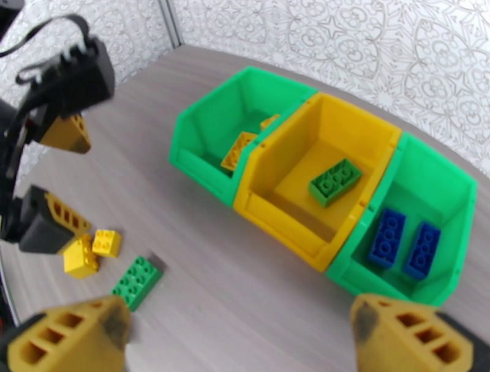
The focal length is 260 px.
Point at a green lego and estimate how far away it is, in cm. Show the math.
Position in the image: (334, 180)
Opposite edges: (326, 170), (344, 193)
Apparent size = √((344 - 326)² + (193 - 170)²) = 29 px
Actual size ≈ 3.4 cm
Depth = focal length · actual size / apparent size = 260 · 3.4 / 29 = 30.5 cm
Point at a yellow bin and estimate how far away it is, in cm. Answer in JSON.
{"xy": [275, 222], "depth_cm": 25.4}
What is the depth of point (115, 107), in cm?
49.4
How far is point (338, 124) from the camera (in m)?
0.311
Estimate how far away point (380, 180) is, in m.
0.221
